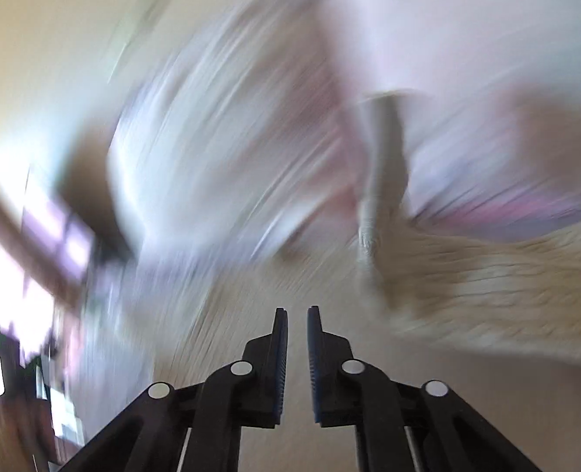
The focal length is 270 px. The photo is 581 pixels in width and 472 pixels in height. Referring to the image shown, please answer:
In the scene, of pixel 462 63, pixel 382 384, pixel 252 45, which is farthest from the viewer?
pixel 252 45

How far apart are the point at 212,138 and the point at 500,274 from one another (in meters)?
0.326

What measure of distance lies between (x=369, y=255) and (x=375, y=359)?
0.321 ft

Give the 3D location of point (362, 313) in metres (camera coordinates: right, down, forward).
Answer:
(0.061, 0.066, 0.217)

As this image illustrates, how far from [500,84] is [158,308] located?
20.43 inches

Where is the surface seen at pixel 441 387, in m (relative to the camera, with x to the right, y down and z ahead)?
(0.043, 0.042, 0.058)

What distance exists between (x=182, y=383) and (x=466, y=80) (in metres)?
0.410

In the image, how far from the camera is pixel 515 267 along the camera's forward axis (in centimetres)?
16.1

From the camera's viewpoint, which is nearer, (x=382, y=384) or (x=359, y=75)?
(x=382, y=384)

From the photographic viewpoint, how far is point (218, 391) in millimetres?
63

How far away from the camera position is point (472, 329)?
0.155m

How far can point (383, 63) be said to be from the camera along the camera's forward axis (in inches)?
7.83

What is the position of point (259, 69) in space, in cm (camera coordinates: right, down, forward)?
(-3.3, -17.7, 24.5)

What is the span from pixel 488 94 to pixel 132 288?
0.640 m

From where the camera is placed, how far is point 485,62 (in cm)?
13.7

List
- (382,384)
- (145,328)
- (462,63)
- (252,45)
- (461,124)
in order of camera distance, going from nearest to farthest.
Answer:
1. (382,384)
2. (462,63)
3. (461,124)
4. (252,45)
5. (145,328)

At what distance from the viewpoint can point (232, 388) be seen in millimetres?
65

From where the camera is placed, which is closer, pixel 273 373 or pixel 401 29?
pixel 273 373

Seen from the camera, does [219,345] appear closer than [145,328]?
Yes

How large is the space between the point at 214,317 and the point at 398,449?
29.3 centimetres

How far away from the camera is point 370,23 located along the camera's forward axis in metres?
0.182

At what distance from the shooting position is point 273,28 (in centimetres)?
22.1

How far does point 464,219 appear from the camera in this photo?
21.6 centimetres
